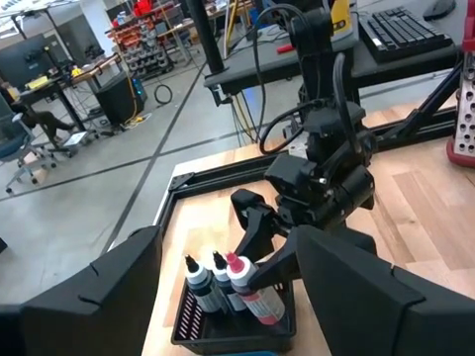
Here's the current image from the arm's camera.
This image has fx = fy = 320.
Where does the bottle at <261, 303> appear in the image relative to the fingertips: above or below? below
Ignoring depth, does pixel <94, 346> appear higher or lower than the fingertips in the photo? lower
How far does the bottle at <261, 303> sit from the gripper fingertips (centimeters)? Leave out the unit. 26.9
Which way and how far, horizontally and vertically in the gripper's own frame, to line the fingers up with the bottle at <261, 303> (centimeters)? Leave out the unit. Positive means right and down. (5.4, 18.7)
